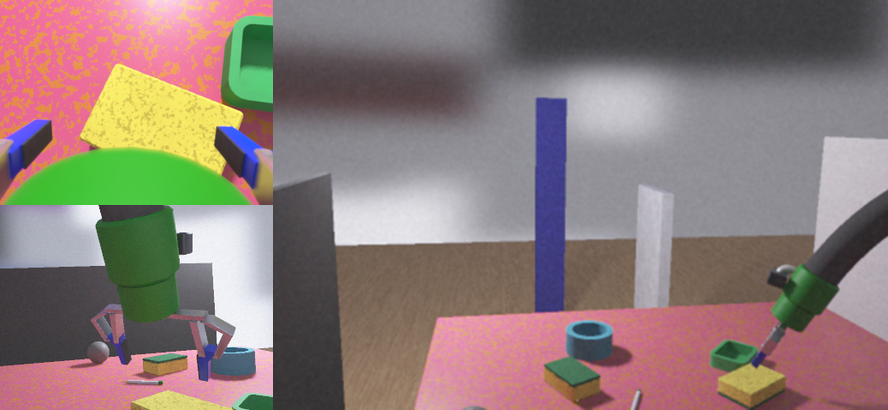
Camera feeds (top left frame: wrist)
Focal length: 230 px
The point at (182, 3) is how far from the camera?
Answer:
Estimated at 23.8 centimetres.
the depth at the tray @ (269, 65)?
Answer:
Estimated at 21.0 centimetres.
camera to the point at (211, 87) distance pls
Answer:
The depth is 21.4 centimetres.
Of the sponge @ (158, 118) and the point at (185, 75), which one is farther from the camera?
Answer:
The point at (185, 75) is further.
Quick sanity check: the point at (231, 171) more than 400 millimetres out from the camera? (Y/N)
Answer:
N
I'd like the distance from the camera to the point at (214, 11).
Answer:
Estimated at 23.2 centimetres.
